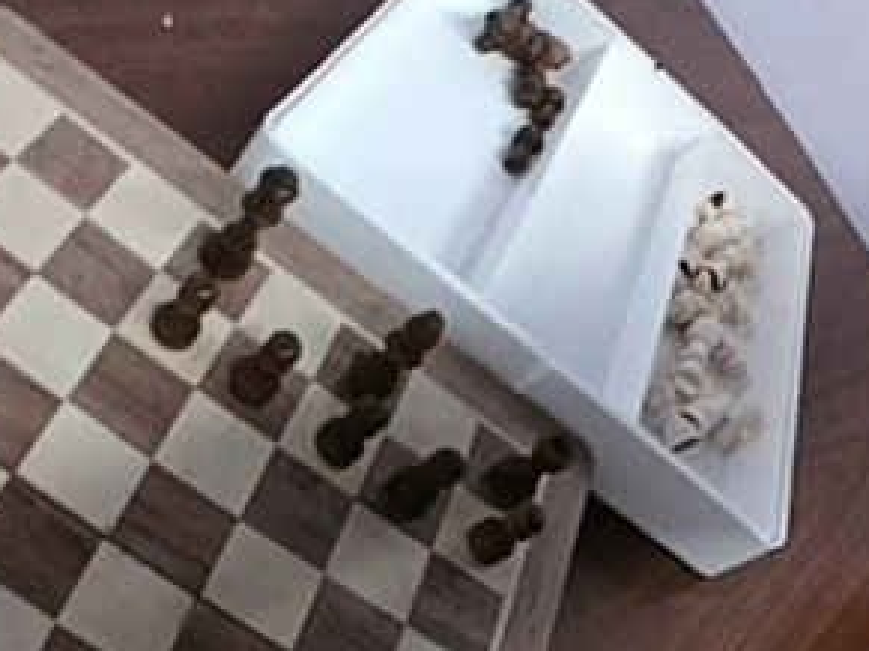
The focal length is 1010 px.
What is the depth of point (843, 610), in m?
0.515
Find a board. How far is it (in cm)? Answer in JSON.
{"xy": [4, 640], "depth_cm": 22.2}
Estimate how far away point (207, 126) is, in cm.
37.0
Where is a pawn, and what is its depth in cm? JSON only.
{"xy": [494, 536], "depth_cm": 33.0}
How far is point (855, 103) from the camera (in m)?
0.783
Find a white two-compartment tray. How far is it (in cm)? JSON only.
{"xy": [547, 267], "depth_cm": 46.7}
